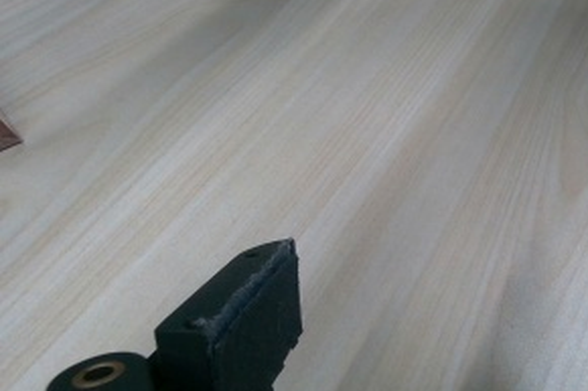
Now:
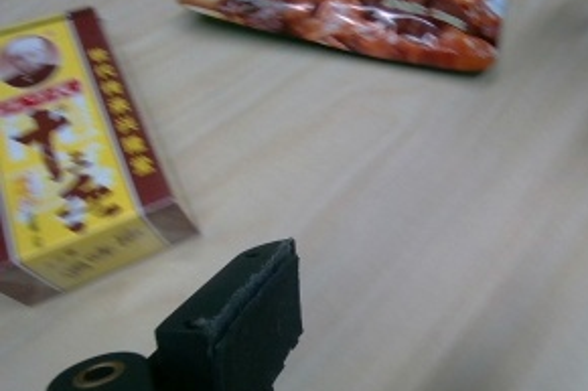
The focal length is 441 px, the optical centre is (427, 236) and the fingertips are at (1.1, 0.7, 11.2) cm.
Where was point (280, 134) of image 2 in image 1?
[111, 45]
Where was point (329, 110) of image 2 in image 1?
[166, 20]
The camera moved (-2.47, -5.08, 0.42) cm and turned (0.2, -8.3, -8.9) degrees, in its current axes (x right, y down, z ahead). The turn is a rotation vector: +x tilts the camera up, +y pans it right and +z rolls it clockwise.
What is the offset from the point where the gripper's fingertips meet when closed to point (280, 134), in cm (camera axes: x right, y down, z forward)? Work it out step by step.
In image 1: (111, 45)
Lens distortion: small
Without the rotation = (111, 45) rotated by (-0.2, 8.3, 8.9) degrees = (229, 24)
Shift in y = 24 − 134 = -110 px
Pixels from centre = 24 − 236 = -212 px
Depth = (focal length × move down − pixels from centre × move ahead) / shift = (441 × (-5.08) − (-212) × 0.42) / (-110) = (-2240.28 − (-89.04)) / (-110) = -2151.24 / (-110) = 19.6 cm
Right of the camera = (x − centre x) × depth / focal length = (280 − 427) × 19.6 / 441 = -6.5 cm
Down from the camera = (y − centre y) × depth / focal length = (134 − 236) × 19.6 / 441 = -4.5 cm
Offset = (right, down, depth) − fingertips = (-6.5, -4.5, 19.6) − (1.1, 0.7, 11.2) = (-7.6, -5.2, 8.4) cm
Would the fingertips close on that exact spot? no
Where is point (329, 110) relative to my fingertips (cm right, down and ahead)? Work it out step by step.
In image 1: (166, 20)
Lens distortion: small
Without the rotation = (166, 20) rotated by (-0.2, 8.3, 8.9) degrees = (279, 5)
Shift in y = 5 − 110 = -105 px
Pixels from centre = 5 − 236 = -231 px
Depth = (focal length × move down − pixels from centre × move ahead) / shift = (441 × (-5.08) − (-231) × 0.42) / (-105) = (-2240.28 − (-97.02)) / (-105) = -2143.26 / (-105) = 20.4 cm
Right of the camera = (x − centre x) × depth / focal length = (329 − 427) × 20.4 / 441 = -4.5 cm
Down from the camera = (y − centre y) × depth / focal length = (110 − 236) × 20.4 / 441 = -5.8 cm
Offset = (right, down, depth) − fingertips = (-4.5, -5.8, 20.4) − (1.1, 0.7, 11.2) = (-5.6, -6.5, 9.2) cm
Would the fingertips close on that exact spot? no
